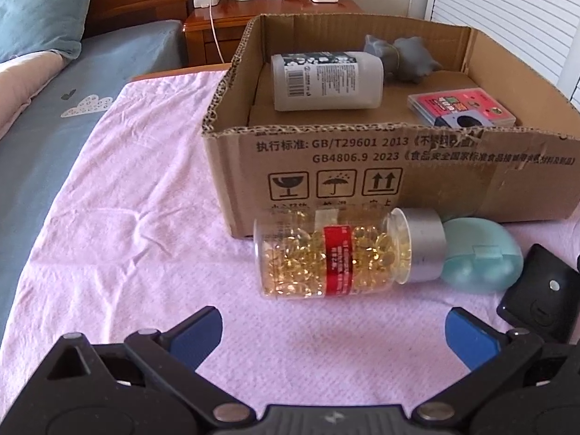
the white labelled bottle @ (323, 79) is the destination; in depth from the camera, the cardboard box @ (269, 159) goes farther
Since the smooth teal oval case @ (484, 260) won't move, the cardboard box @ (269, 159) must go to the right in the image to meet it.
Pushing the white labelled bottle @ (323, 79) to the pill bottle @ (346, 249) moves it, in depth from the camera, closer
For the smooth teal oval case @ (484, 260) to get to the pill bottle @ (346, 249), it must be dragged across the image to the left.
